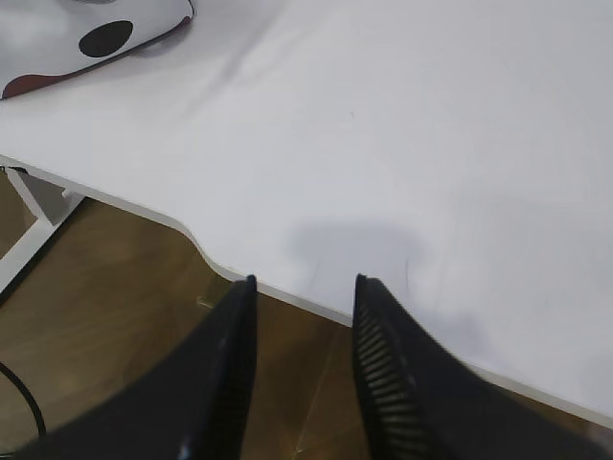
Determine whether the spot at [146, 235] or the spot at [378, 190] is closer to the camera.
the spot at [378, 190]
Would the spot at [325, 209] be farther from the viewpoint than the spot at [558, 34]? (Y/N)
N
How far does the camera sit from the spot at [324, 340], in millimeters?
1172mm
What's the range from the camera to the spot at [509, 376], in millimeters?
314mm
Distance of the spot at [8, 75] from the lens, in millimeters?
419mm
If I drew a straight line from the spot at [324, 340] to the spot at [509, 376], how long would it be, in millimeters?
889mm
I want to know how far the spot at [146, 235] is from the spot at [8, 75]. In millimeters, please.
930mm
